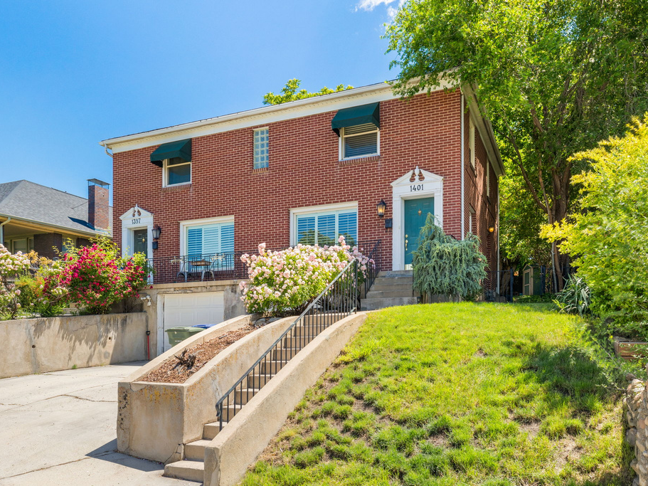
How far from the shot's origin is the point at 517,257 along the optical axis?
29.7 metres

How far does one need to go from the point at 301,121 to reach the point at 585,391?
36.7 feet

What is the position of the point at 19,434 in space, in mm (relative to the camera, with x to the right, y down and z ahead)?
(-4214, 2651, 6911)

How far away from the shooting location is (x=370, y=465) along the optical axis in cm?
481

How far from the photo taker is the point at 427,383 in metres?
5.92

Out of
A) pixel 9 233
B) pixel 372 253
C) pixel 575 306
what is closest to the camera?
pixel 575 306

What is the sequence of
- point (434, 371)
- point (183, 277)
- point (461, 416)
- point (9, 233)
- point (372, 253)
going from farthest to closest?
1. point (9, 233)
2. point (183, 277)
3. point (372, 253)
4. point (434, 371)
5. point (461, 416)

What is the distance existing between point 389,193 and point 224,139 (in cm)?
593

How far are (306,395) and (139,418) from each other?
2.10m

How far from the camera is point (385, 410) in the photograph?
18.2 feet

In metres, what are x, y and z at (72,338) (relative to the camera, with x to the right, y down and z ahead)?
(-6.15, 2.33, 12.15)

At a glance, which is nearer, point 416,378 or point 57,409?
point 416,378

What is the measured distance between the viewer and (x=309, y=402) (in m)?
6.15

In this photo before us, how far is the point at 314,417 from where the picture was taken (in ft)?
19.1

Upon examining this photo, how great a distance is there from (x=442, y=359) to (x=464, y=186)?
7.03m

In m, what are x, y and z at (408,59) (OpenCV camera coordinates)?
(2.21, -4.78, 12.66)

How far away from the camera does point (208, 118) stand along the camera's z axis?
1559cm

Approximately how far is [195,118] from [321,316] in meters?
10.3

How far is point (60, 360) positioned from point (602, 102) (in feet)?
54.2

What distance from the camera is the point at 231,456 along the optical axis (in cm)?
506

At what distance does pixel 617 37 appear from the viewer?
13.0 m

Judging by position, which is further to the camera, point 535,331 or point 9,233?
point 9,233
